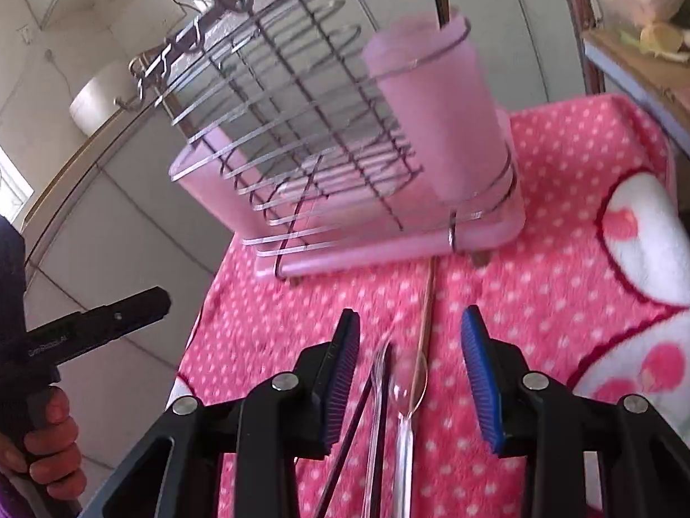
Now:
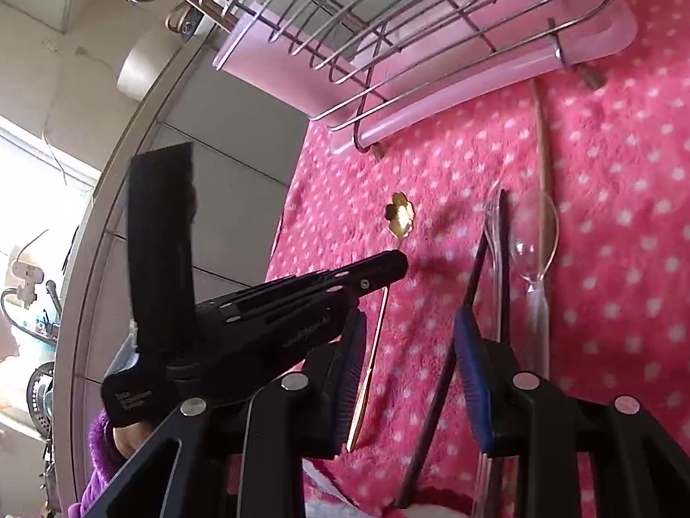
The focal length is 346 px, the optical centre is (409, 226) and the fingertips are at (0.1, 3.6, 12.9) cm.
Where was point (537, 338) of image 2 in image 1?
[403, 459]
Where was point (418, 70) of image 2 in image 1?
[338, 230]
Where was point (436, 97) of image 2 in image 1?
[350, 255]
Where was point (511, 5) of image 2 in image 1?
[423, 198]
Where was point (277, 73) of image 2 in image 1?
[222, 200]
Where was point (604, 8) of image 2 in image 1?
[500, 206]
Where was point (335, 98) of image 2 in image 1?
[266, 232]
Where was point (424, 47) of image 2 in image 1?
[346, 215]
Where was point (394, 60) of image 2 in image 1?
[319, 219]
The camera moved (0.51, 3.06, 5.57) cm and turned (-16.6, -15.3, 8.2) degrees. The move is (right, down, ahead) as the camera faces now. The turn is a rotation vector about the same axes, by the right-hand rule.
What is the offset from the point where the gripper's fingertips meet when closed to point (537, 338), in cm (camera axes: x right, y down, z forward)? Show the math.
In image 1: (403, 459)
Lens distortion: too large to triangulate
Depth ≈ 14.8 cm
Right of the camera ≈ 6.0 cm
Down from the camera ≈ 5.2 cm
From the fingertips = (right, down, depth) - fingertips = (6.0, 5.2, 14.8) - (0.1, 3.6, 12.9) = (5.9, 1.6, 1.9) cm
Is that point where the fingertips would close? no
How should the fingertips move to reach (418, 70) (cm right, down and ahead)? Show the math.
In image 1: (338, 230)
Lens distortion: too large to triangulate
Depth ≈ 23.8 cm
Right of the camera ≈ 0.7 cm
Down from the camera ≈ -11.6 cm
From the fingertips = (right, down, depth) - fingertips = (0.7, -11.6, 23.8) - (0.1, 3.6, 12.9) = (0.6, -15.2, 10.9) cm
Is that point where the fingertips would close? no
